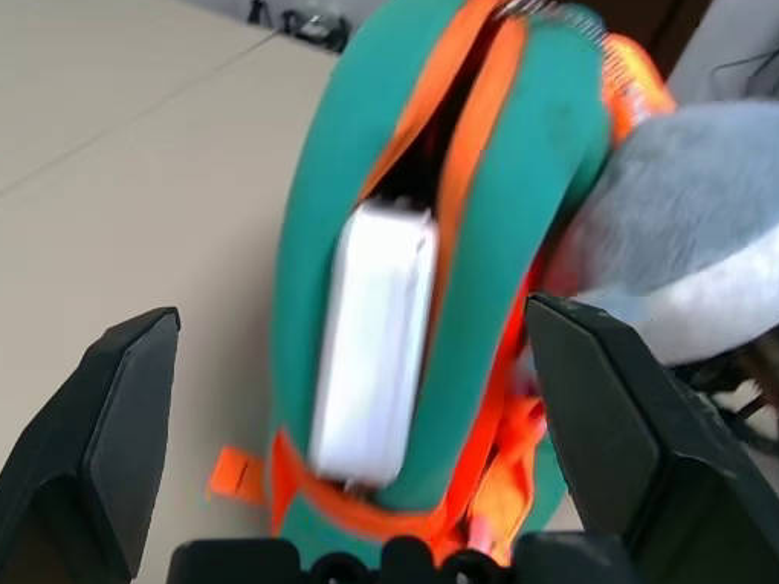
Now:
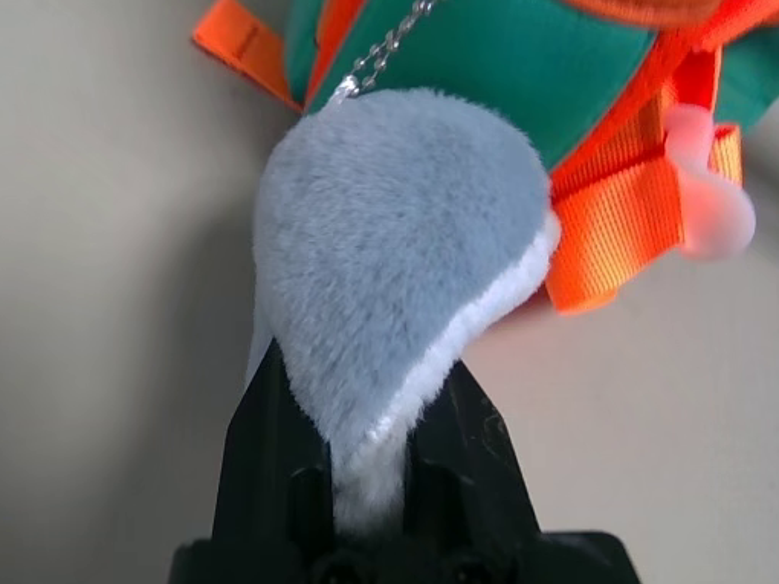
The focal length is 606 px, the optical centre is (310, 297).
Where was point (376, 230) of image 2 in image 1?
out of view
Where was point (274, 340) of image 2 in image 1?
out of view
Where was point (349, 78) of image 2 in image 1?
hidden
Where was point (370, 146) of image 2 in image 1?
out of view
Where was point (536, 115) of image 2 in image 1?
hidden
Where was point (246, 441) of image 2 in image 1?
on the gripper
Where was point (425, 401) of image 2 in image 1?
out of view
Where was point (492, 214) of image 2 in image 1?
out of view
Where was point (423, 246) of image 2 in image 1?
out of view
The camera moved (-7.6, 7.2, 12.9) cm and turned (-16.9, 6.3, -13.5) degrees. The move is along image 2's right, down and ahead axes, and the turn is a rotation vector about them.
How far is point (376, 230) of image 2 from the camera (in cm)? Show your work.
Match in image 1: out of view, so can't triangulate
Depth by eye ≈ 9.3 cm
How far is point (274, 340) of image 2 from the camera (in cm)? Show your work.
Match in image 1: out of view, so can't triangulate
Depth by eye ≈ 9.7 cm
